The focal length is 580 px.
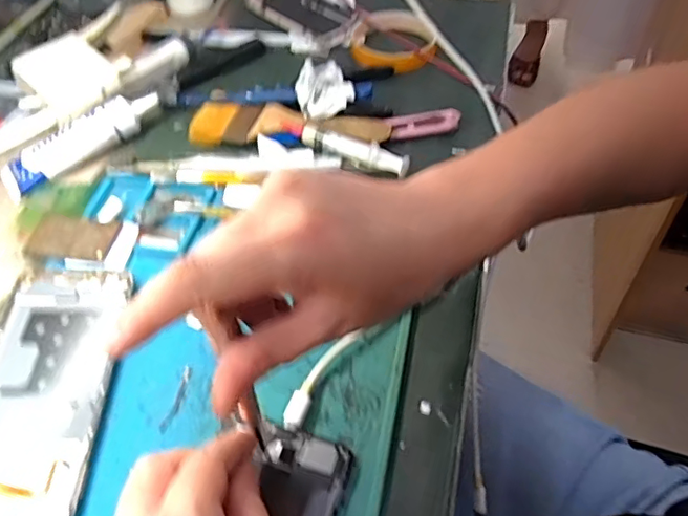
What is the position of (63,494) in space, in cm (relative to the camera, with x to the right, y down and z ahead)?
(-14.2, 11.9, 29.3)

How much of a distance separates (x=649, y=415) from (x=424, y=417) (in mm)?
1042

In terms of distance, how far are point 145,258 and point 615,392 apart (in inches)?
42.42

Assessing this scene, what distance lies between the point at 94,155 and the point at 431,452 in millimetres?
345

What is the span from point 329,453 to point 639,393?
3.530 ft

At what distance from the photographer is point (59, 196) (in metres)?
0.442

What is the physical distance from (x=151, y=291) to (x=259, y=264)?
0.039 m

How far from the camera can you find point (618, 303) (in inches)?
45.03

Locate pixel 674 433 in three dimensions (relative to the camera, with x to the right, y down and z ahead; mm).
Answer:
(645, 342, 1142)

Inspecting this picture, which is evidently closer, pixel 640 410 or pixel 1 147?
pixel 1 147

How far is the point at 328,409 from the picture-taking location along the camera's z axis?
1.050 ft

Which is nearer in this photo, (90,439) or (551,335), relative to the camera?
(90,439)

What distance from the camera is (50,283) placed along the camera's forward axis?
37.5 cm

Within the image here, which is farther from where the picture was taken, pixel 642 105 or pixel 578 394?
pixel 578 394

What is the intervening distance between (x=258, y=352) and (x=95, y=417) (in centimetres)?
14.0

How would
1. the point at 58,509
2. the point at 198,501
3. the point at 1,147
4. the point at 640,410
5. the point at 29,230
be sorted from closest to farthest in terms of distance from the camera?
the point at 198,501 < the point at 58,509 < the point at 29,230 < the point at 1,147 < the point at 640,410

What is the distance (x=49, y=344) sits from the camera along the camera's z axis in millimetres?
350

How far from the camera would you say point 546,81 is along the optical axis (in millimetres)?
1687

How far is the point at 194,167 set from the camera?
1.458 feet

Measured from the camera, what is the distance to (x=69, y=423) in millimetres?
316

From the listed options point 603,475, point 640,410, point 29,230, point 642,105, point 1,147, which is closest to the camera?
point 642,105

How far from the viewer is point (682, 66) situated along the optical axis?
0.346 metres

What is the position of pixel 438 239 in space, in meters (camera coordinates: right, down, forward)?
(0.041, -0.008, 0.250)
